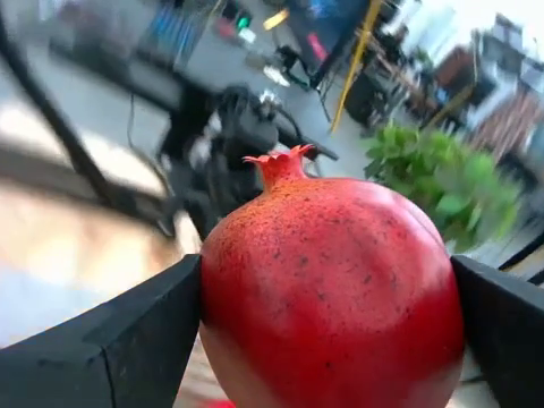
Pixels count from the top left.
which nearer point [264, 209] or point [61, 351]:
point [61, 351]
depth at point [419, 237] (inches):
3.5
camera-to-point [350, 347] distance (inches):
3.0
